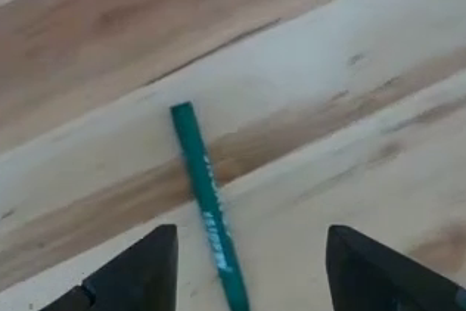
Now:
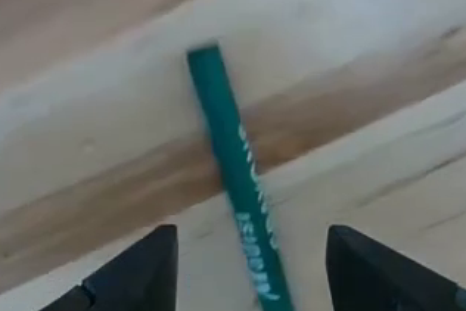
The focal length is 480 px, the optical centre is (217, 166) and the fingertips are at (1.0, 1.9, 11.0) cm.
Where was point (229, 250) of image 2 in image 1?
[198, 239]
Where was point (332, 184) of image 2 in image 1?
[265, 194]
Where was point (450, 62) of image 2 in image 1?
[338, 114]
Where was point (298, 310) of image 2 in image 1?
[246, 279]
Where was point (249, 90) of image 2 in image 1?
[211, 132]
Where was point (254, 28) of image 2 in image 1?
[213, 92]
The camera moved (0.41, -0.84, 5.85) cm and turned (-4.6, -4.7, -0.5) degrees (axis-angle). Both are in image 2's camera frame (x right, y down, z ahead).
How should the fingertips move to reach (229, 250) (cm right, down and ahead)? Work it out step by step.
Match in image 1: (198, 239)
Lens distortion: small
With the camera's turn undone = (198, 239) rotated by (4.6, 4.7, 0.5) degrees = (237, 200)
Parallax in y = 200 - 250 = -50 px
Pixels from centre = 200 - 166 = 34 px
Depth = (focal length * move down - pixels from centre * move ahead) / parallax = (480 * (-0.84) - 34 * 5.85) / (-50) = (-403.2 - 198.9) / (-50) = -602.1 / (-50) = 12.0 cm
Right of the camera = (x - centre x) * depth / focal length = (229 - 217) * 12.0 / 480 = 0.3 cm
Down from the camera = (y - centre y) * depth / focal length = (250 - 166) * 12.0 / 480 = 2.1 cm
Offset = (right, down, depth) - fingertips = (0.3, 2.1, 12.0) - (1.0, 1.9, 11.0) = (-0.7, 0.2, 1.0) cm
If I closed now, would that point be between the fingertips? maybe
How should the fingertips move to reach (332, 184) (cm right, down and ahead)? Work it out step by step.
Match in image 1: (265, 194)
Lens distortion: small
With the camera's turn undone = (265, 194) rotated by (4.6, 4.7, 0.5) degrees = (305, 156)
Parallax in y = 156 - 184 = -28 px
Pixels from centre = 156 - 166 = -10 px
Depth = (focal length * move down - pixels from centre * move ahead) / parallax = (480 * (-0.84) - (-10) * 5.85) / (-28) = (-403.2 - (-58.5)) / (-28) = -344.7 / (-28) = 12.3 cm
Right of the camera = (x - centre x) * depth / focal length = (332 - 217) * 12.3 / 480 = 2.9 cm
Down from the camera = (y - centre y) * depth / focal length = (184 - 166) * 12.3 / 480 = 0.5 cm
Offset = (right, down, depth) - fingertips = (2.9, 0.5, 12.3) - (1.0, 1.9, 11.0) = (1.9, -1.4, 1.3) cm
If I closed now, would that point be between the fingertips? no
